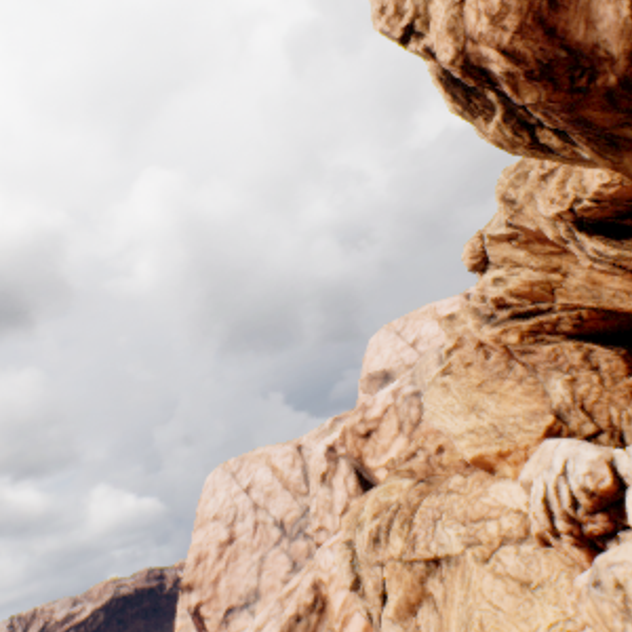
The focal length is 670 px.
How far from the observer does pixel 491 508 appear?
6986cm

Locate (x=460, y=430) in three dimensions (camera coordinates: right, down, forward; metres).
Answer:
(14.09, 10.83, 74.67)

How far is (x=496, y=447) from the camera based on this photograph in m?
70.1

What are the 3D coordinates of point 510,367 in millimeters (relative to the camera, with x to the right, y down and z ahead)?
(17665, 3989, 68127)

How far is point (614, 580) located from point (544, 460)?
501 inches

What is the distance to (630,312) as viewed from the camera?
55.0 metres

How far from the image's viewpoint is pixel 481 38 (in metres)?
17.6

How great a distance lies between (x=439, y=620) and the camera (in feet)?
222

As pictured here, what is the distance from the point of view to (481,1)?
17.3m

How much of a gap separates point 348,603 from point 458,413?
92.5 feet

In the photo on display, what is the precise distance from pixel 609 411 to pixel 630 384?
137 inches

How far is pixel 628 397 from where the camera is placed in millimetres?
58864

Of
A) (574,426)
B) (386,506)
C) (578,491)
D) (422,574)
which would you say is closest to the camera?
(578,491)

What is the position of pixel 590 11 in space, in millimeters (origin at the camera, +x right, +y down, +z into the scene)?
(6319, -7231, 15894)

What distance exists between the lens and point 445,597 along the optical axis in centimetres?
6823

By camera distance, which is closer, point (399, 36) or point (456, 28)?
point (456, 28)

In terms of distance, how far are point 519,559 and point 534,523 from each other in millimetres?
3266

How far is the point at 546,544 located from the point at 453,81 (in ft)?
165

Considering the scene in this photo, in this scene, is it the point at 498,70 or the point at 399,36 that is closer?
the point at 498,70

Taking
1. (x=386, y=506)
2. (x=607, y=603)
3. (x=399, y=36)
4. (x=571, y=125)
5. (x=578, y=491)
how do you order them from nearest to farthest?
(x=571, y=125) < (x=399, y=36) < (x=607, y=603) < (x=578, y=491) < (x=386, y=506)

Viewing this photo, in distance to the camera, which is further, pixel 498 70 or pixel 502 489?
pixel 502 489

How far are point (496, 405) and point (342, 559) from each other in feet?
79.5

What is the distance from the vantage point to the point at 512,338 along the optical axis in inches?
2476
